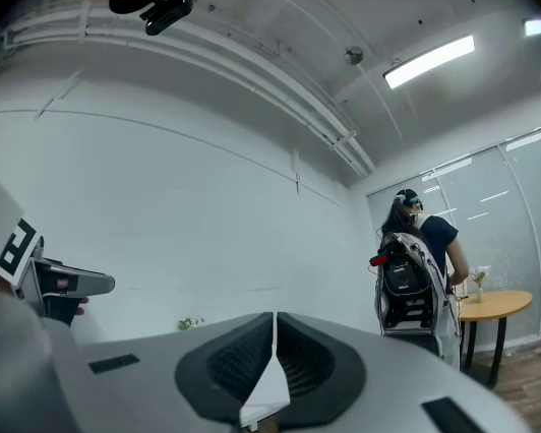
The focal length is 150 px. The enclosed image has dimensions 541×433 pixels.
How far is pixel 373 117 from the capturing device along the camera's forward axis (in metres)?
2.239

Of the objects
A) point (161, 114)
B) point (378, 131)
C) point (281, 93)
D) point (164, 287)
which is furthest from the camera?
point (378, 131)

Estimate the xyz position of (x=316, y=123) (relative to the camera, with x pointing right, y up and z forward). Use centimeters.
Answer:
(51.3, 106.5, 159.2)

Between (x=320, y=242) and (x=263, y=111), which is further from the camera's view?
(x=263, y=111)

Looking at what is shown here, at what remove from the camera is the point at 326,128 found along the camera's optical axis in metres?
1.665

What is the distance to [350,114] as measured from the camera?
2303 millimetres

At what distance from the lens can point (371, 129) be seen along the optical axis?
240.8 centimetres

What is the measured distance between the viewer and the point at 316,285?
134.4 centimetres

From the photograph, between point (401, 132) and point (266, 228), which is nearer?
point (266, 228)

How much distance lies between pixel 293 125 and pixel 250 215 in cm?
179.5

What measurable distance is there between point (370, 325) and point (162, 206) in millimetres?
2750

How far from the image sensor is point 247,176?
129.3cm

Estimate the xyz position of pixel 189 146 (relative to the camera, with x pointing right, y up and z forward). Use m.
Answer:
(-0.609, 0.540, 1.060)

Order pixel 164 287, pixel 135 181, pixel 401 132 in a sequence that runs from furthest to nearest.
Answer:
pixel 401 132
pixel 135 181
pixel 164 287

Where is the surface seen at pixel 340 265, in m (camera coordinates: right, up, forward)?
(0.842, -0.582, 1.684)

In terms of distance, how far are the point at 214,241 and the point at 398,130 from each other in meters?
2.860

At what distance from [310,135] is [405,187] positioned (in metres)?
1.684

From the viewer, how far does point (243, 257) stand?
102.0cm

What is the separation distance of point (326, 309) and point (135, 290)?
1.577m

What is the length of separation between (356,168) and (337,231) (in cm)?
113.1

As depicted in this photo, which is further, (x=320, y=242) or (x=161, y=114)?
(x=320, y=242)

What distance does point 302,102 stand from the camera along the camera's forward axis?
1422 mm

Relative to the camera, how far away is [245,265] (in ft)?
3.308
